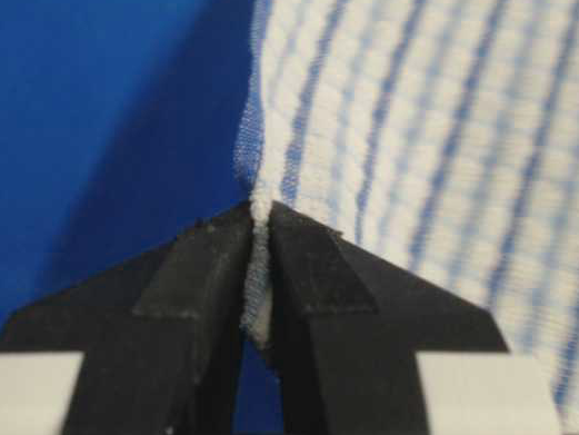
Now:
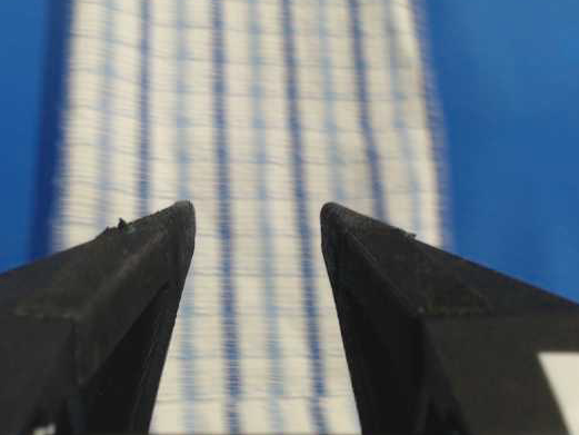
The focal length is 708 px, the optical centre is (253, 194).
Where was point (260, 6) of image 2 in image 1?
out of view
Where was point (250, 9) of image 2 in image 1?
out of view
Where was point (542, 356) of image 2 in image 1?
on the gripper
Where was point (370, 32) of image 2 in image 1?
out of view
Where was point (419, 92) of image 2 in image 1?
out of view
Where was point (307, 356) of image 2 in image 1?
out of view
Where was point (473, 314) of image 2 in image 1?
on the gripper
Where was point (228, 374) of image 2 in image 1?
out of view
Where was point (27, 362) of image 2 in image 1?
on the gripper
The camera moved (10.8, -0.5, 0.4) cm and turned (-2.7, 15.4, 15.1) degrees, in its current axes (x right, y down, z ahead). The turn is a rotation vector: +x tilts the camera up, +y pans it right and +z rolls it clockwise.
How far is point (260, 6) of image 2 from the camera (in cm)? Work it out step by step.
In image 1: out of view, so can't triangulate
Estimated depth ≈ 27.2 cm
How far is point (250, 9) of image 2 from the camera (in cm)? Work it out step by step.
In image 1: out of view, so can't triangulate
Estimated depth ≈ 27.1 cm
